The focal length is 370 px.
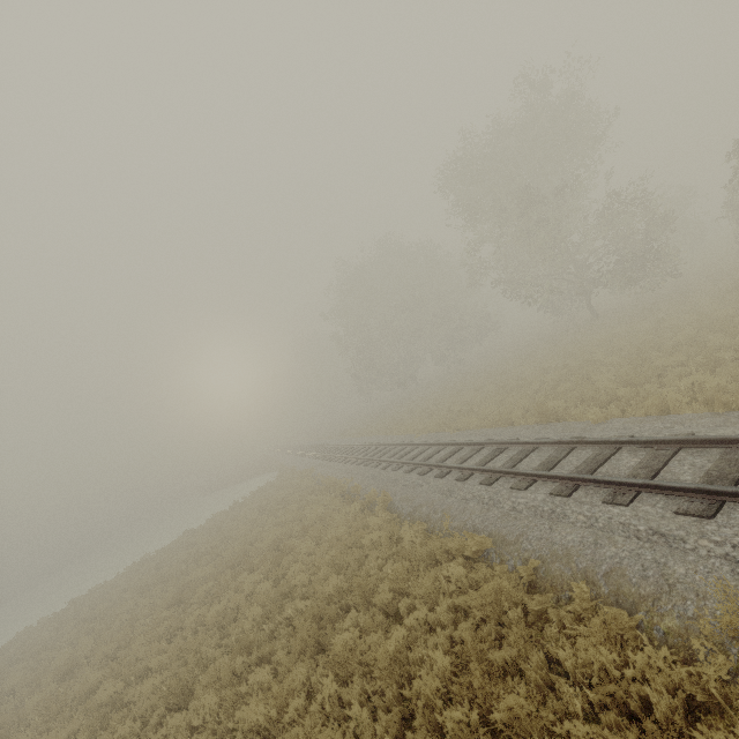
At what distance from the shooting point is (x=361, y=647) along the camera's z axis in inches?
267

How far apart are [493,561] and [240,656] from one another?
20.1ft

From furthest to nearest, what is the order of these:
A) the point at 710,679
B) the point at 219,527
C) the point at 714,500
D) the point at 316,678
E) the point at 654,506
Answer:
1. the point at 219,527
2. the point at 316,678
3. the point at 654,506
4. the point at 714,500
5. the point at 710,679

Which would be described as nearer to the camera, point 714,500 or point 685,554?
point 685,554

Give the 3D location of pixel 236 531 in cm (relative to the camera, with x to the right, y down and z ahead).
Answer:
(-755, 919, 2092)

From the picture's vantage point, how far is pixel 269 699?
647 centimetres

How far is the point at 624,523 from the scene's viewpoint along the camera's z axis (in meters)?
6.15

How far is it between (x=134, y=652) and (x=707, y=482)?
1593 cm

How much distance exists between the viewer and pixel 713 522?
5.22 m

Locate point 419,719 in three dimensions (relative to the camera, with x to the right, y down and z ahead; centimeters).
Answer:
(67, 464, 489)

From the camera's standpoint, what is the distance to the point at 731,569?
461 centimetres

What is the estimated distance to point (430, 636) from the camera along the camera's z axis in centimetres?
655

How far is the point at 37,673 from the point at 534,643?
20.2 metres

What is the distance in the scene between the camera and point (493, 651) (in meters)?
5.82

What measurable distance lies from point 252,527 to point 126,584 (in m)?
8.73

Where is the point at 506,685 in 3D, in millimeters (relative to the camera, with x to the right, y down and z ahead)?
(1724, 3980, 4656)

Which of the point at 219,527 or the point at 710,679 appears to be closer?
the point at 710,679

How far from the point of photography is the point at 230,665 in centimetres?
820

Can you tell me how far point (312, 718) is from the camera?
19.4 feet

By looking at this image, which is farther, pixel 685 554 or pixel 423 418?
pixel 423 418

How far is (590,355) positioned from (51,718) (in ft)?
81.7

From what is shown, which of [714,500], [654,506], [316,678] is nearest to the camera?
[714,500]
